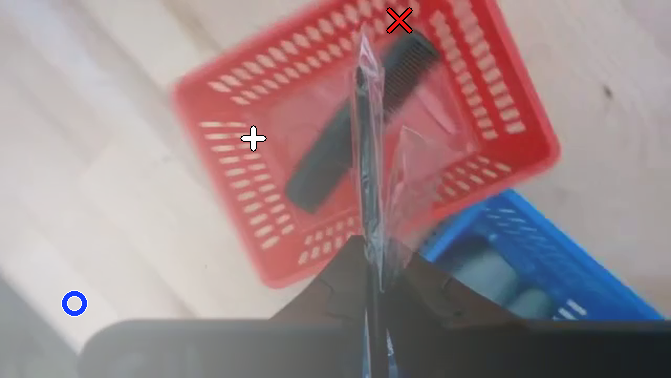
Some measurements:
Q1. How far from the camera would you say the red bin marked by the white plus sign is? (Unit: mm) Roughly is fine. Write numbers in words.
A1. Two hundred seventeen millimetres

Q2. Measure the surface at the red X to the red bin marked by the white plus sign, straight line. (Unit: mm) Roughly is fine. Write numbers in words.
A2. One hundred ten millimetres

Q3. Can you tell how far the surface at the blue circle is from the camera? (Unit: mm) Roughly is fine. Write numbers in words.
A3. Two hundred fifty-three millimetres

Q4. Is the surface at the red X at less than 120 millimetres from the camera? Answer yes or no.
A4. No

